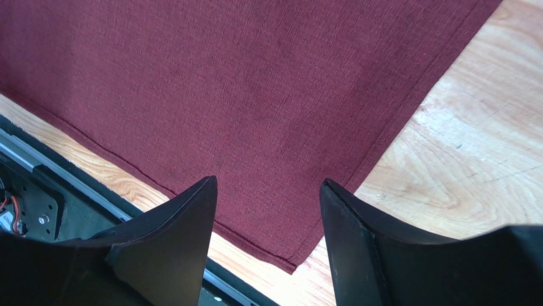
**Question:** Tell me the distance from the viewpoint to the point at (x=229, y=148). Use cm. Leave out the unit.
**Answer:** 21.8

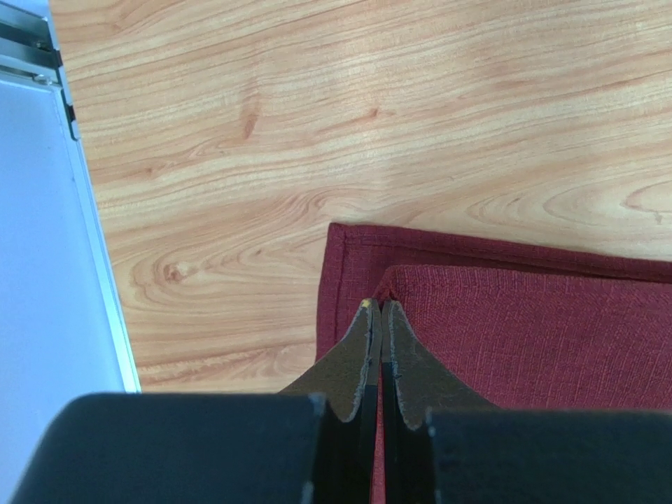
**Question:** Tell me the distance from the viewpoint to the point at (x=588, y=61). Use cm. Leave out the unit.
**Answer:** 16.8

